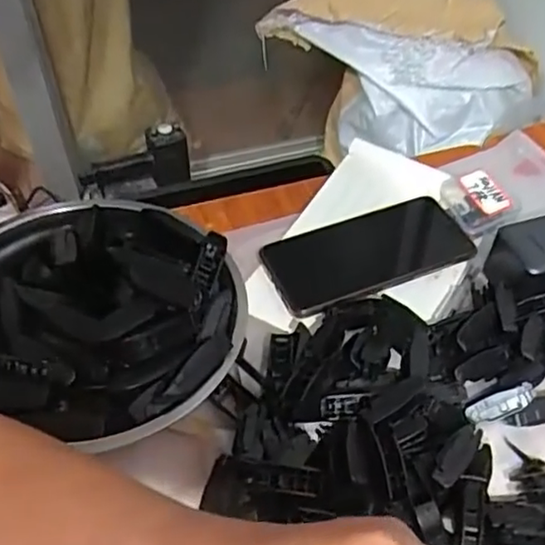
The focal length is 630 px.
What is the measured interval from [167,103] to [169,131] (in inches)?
9.35

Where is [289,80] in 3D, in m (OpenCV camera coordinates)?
(0.037, -0.379, 1.291)

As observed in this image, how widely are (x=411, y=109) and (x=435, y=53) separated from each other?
9.7 cm

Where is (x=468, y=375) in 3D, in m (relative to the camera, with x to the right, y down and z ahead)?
(0.135, 0.071, 0.422)

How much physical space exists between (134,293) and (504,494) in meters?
0.273

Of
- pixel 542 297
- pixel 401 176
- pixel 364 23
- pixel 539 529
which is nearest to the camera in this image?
pixel 539 529

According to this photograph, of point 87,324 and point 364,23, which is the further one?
point 364,23

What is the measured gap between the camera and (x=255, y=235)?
1.739 ft

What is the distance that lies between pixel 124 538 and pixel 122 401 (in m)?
0.182

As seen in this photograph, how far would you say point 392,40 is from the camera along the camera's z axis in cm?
107.2

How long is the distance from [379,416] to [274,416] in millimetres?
66

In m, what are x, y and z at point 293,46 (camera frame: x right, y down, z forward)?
(0.040, -0.406, 1.183)

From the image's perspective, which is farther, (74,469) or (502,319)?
(502,319)

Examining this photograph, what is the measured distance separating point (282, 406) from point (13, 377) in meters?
0.166

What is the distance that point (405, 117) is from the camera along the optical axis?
113.8 centimetres

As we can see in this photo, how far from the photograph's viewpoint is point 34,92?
4.213ft

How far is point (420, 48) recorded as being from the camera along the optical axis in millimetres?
1079

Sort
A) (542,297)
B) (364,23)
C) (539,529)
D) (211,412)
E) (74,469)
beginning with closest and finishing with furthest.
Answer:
1. (74,469)
2. (539,529)
3. (211,412)
4. (542,297)
5. (364,23)

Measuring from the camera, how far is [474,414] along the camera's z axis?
1.363 feet

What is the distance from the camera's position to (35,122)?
1344 millimetres

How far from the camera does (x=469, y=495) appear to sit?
358mm

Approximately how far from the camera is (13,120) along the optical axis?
1.396 m

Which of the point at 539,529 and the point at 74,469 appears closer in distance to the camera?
the point at 74,469
